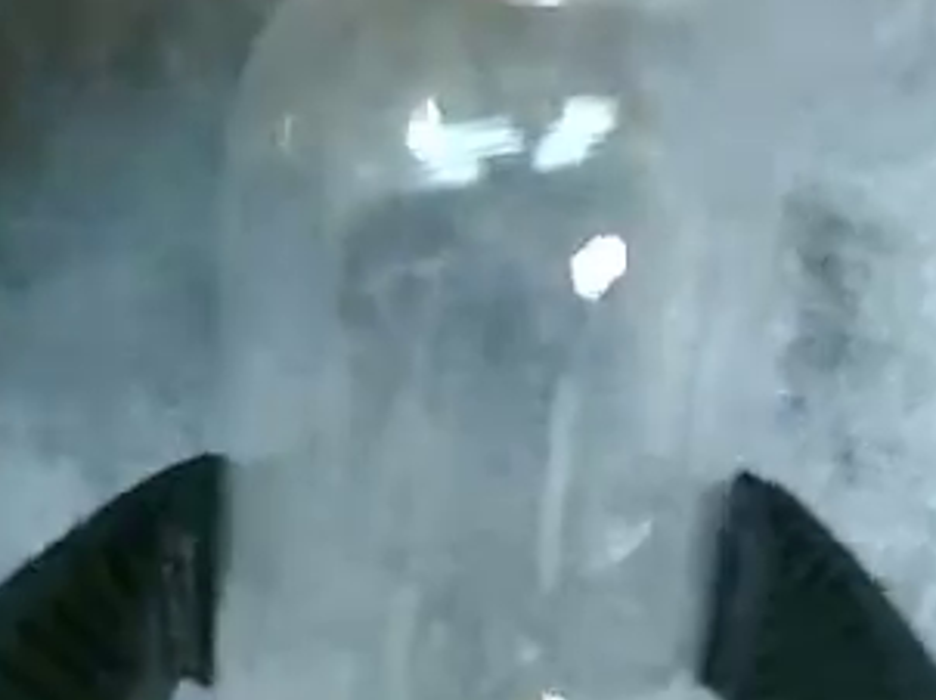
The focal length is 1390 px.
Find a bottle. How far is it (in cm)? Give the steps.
Location: (497, 246)
Edge pixels: (223, 326), (750, 334)
Span in the image = √((750 − 223)² + (334 − 326)²) = 527 px
Real span ≈ 4.8 cm
Depth = focal length × real span ÷ span in the image = 1390 × 4.8 ÷ 527 = 12.7 cm
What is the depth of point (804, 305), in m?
0.127
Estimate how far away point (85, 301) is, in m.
0.132
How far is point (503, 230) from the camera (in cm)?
11.7
